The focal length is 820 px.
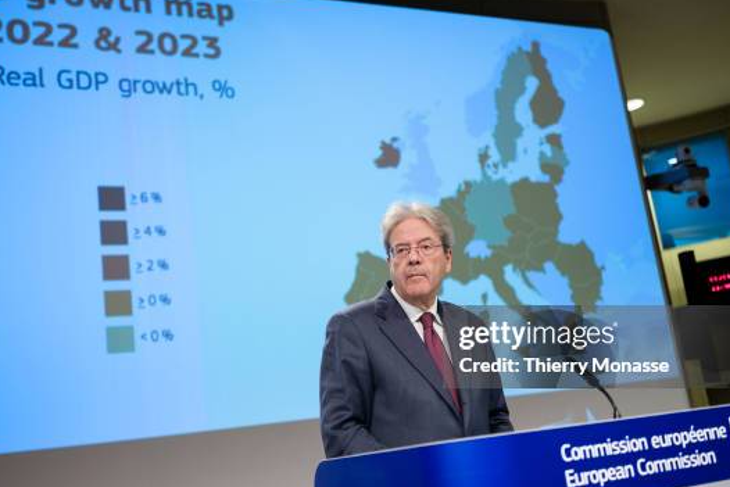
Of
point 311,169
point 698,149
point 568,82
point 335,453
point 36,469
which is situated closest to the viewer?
point 335,453

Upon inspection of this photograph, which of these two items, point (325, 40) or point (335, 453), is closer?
point (335, 453)

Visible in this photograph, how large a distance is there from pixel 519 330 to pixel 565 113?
10.4 ft

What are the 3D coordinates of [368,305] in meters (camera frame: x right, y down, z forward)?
(0.01, 0.13, 1.71)

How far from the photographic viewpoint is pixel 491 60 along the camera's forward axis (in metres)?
3.94

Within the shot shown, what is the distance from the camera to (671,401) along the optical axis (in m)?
3.93

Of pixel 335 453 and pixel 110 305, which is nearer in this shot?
pixel 335 453

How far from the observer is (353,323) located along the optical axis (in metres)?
1.65

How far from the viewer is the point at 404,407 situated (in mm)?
1581

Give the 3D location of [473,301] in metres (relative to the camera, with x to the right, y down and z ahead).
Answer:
(0.47, 0.25, 3.53)

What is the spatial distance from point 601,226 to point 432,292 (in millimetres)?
2416

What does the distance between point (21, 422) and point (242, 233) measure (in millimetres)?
1045

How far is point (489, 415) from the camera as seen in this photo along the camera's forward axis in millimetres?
1673

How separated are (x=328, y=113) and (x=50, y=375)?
1.54 metres

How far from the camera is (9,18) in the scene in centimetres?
302

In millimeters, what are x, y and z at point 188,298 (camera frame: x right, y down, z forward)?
(-661, 207, 3050)

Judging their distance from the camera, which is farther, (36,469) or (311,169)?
(311,169)

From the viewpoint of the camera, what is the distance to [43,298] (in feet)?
9.40

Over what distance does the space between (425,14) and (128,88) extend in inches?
58.4

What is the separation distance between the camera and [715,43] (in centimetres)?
554

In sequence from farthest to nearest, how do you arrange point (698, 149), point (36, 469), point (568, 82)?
point (698, 149) → point (568, 82) → point (36, 469)

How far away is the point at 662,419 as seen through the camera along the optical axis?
0.97 meters

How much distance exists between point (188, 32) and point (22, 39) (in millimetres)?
629
